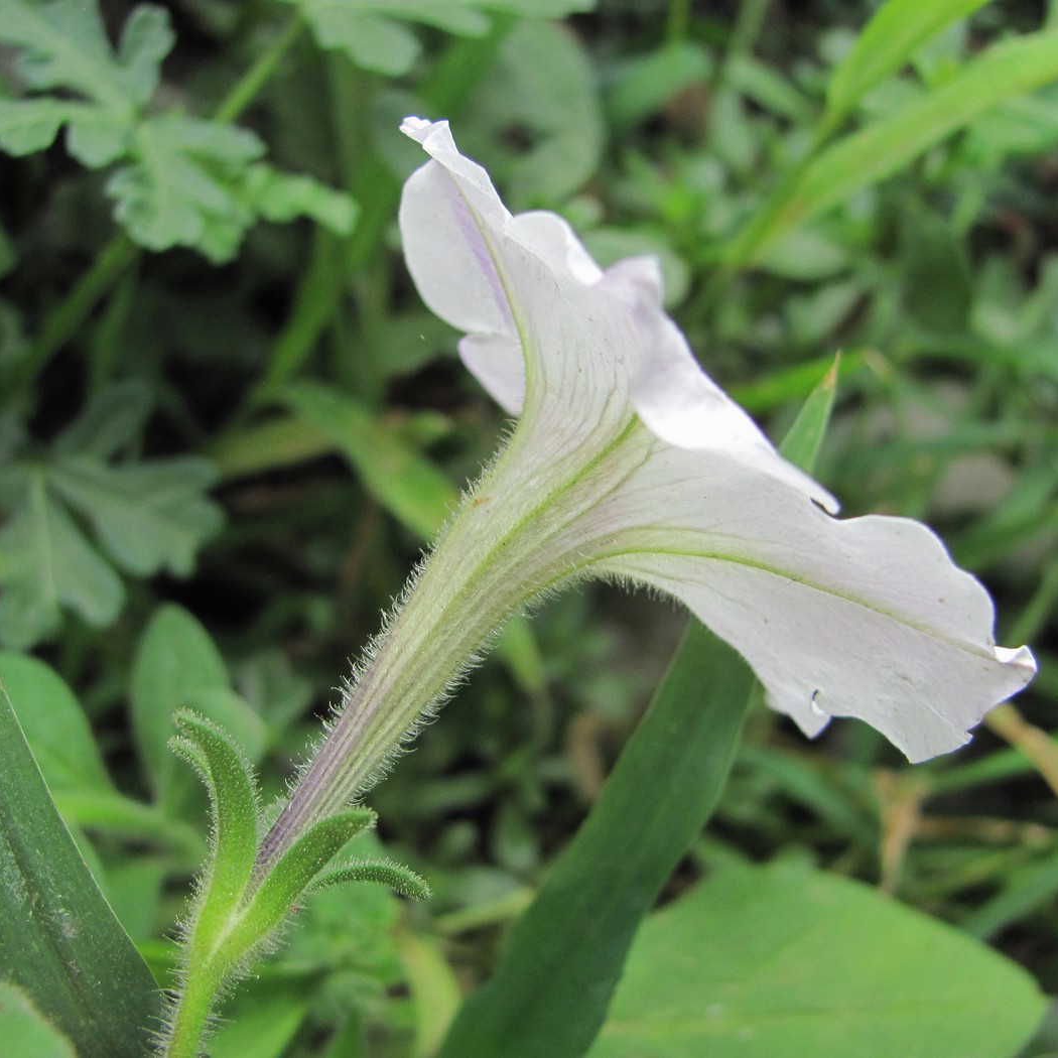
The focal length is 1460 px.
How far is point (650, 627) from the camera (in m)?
0.193
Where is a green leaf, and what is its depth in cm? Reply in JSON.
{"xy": [58, 545], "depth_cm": 13.5}
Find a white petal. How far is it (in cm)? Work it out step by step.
Position in the image: (817, 600)
Endpoints: (619, 490), (1004, 697)
Apparent size = √((1004 - 619)² + (697 - 490)²) = 437 px
Actual size ≈ 2.8 cm
Distance from the camera = focal length · actual size / apparent size = 1460 · 2.8 / 437 = 9.4 cm
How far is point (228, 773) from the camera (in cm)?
8.7
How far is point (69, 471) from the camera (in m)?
0.141
